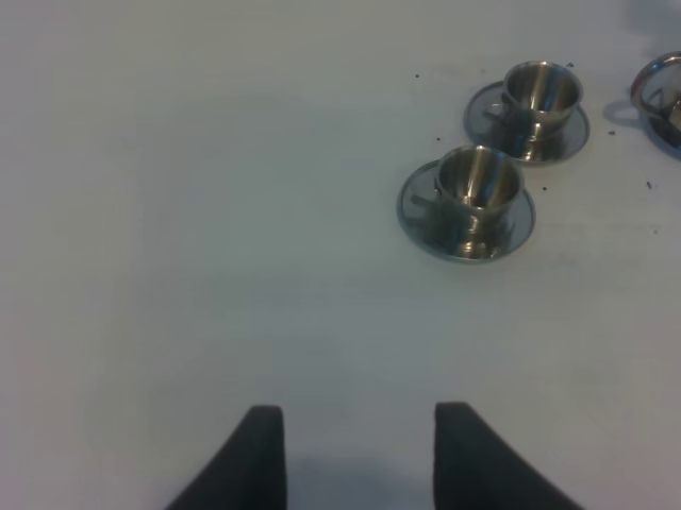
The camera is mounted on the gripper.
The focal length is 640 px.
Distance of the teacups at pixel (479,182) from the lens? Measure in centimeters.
42.5 cm
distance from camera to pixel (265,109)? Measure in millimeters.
504 mm
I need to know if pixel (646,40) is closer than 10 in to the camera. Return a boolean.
false
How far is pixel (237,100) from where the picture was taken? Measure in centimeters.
50.9 cm
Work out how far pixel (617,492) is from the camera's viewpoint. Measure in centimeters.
35.0 cm
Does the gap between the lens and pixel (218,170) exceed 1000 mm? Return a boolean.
false
